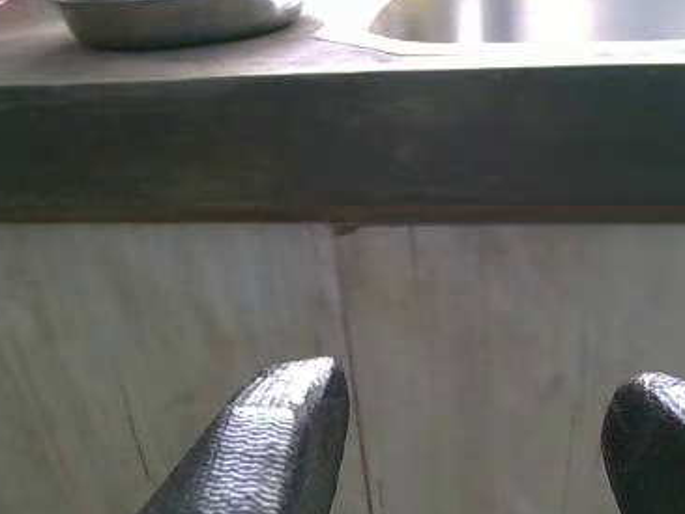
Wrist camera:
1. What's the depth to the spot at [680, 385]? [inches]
3.4 inches.
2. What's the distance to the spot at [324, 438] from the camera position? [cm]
8.4 centimeters.
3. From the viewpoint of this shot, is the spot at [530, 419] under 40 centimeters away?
No.
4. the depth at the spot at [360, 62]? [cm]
41.4 centimeters.
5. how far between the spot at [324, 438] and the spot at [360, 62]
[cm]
35.2 centimeters.
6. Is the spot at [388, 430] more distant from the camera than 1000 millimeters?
No.
